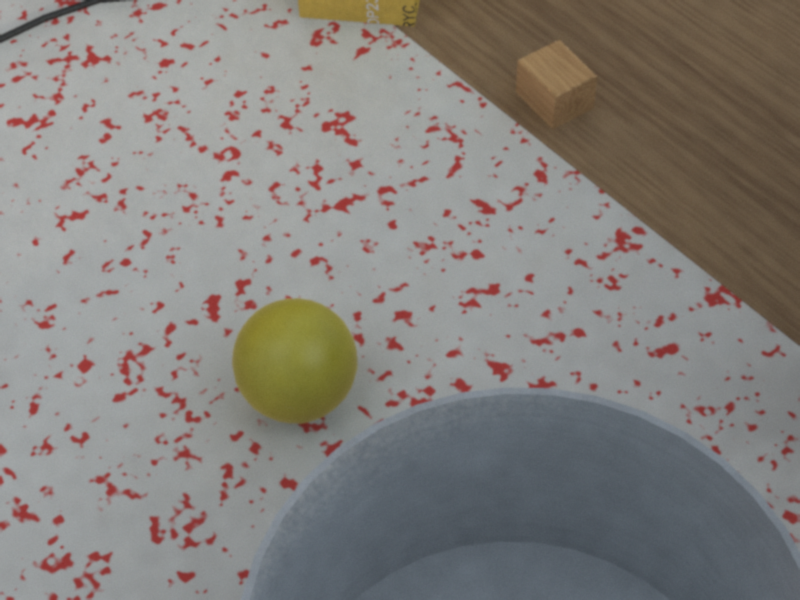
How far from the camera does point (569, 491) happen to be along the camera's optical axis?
62.5cm

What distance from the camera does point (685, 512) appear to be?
59.3cm

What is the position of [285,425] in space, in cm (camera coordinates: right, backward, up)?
(-5.3, -70.6, -5.8)

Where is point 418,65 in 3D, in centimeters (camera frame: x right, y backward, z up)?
(1.0, -84.6, 13.0)

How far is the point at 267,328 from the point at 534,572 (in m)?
0.157

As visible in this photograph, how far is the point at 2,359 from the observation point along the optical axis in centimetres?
73.3

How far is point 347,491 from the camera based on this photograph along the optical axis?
1.914 ft

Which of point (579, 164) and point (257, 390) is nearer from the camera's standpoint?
point (257, 390)

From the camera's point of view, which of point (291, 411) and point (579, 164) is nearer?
point (291, 411)

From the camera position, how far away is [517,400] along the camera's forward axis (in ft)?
1.901

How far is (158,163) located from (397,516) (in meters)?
0.275

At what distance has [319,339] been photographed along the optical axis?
2.198ft

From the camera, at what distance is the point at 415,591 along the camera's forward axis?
65.0 centimetres

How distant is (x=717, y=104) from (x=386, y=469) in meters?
0.336

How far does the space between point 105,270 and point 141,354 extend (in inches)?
2.23

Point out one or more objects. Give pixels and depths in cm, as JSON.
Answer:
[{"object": "block", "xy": [556, 84], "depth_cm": 79.8}]

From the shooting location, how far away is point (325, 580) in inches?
24.11

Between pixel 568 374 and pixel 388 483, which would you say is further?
pixel 568 374
